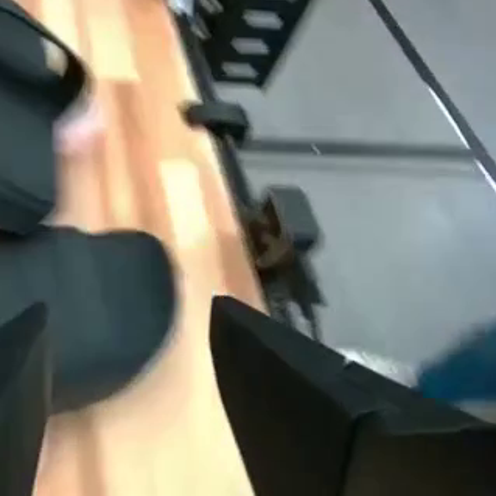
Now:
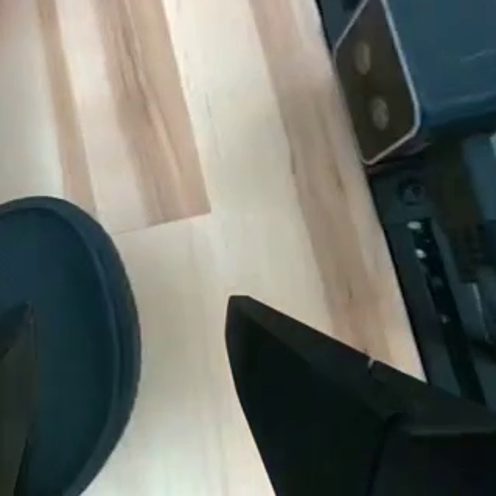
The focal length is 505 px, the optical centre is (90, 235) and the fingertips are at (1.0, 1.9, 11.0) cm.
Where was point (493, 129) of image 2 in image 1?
[308, 248]
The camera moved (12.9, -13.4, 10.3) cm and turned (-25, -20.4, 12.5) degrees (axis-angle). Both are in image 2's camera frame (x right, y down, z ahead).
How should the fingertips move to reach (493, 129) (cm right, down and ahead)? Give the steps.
Match in image 1: (308, 248)
Lens distortion: small
With the camera's turn undone = (308, 248) rotated by (25, 20.4, -12.5) degrees = (595, -117)
Disparity in y = -117 - 129 = -246 px
Pixels from centre = -117 - 235 = -352 px
Depth = (focal length * move down - pixels from centre * move ahead) / disparity = (505 * (-13.4) - (-352) * 10.3) / (-246) = (-6767 - (-3625.6)) / (-246) = -3141.4 / (-246) = 12.8 cm
Right of the camera ~ 10.4 cm
Down from the camera ~ -2.7 cm
From the fingertips = (right, down, depth) - fingertips = (10.4, -2.7, 12.8) - (1.0, 1.9, 11.0) = (9.4, -4.6, 1.8) cm
Between the fingers? no
